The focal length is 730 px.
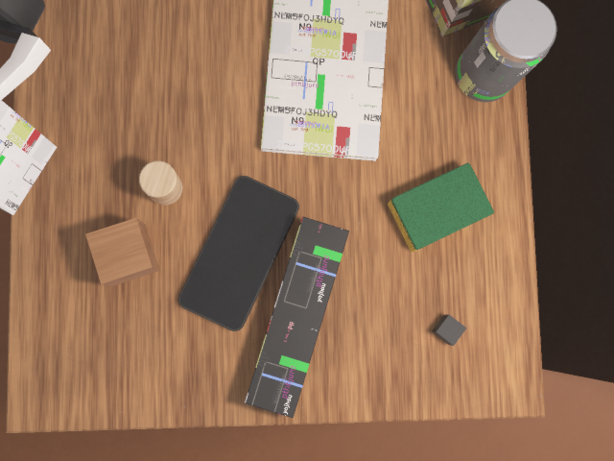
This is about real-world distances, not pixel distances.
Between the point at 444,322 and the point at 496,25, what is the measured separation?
0.298m

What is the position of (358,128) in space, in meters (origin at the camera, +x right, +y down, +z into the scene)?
(0.055, -0.110, 0.786)

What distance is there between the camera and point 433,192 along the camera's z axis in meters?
0.764

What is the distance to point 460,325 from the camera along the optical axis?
0.759m

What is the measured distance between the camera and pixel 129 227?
72.5 centimetres

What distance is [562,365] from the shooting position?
1.425 m

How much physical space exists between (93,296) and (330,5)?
40.3 cm

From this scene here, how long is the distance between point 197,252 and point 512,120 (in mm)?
375

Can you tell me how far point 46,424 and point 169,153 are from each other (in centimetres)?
30.9

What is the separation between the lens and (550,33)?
2.227ft

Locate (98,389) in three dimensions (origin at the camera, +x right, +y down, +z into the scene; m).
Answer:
(-0.216, 0.164, 0.756)

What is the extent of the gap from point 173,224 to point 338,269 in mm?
182

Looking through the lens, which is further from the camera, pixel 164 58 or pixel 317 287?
pixel 164 58

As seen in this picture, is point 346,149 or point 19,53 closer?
point 19,53

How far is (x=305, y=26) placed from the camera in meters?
0.796

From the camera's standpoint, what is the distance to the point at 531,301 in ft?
2.587

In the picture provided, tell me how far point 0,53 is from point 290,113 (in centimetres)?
109.8

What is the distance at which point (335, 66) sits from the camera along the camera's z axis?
0.793 metres

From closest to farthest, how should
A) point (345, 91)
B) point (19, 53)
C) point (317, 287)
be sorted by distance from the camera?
point (19, 53) < point (317, 287) < point (345, 91)

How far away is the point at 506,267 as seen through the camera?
791mm

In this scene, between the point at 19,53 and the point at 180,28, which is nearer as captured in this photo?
the point at 19,53

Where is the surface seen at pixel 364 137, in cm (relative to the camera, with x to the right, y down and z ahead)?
(6.1, -9.9, 78.5)

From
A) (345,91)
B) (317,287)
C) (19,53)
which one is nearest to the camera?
(19,53)
